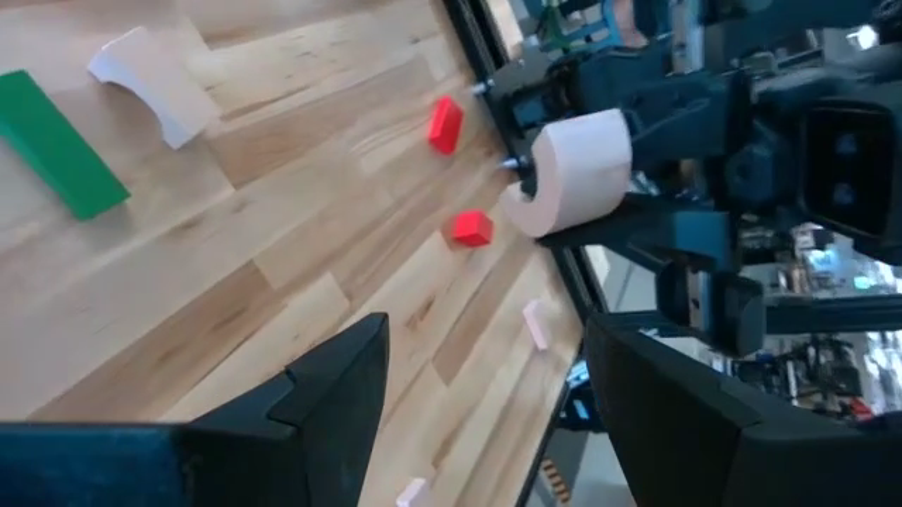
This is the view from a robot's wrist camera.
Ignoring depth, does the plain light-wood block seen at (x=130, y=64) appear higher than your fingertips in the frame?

Yes.

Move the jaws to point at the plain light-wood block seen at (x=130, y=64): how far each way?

The move is 0.192m to the left and 0.071m up.

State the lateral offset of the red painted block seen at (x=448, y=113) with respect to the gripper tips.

I'd say 0.017m to the left.

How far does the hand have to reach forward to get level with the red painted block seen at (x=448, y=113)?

It's 0.442m.

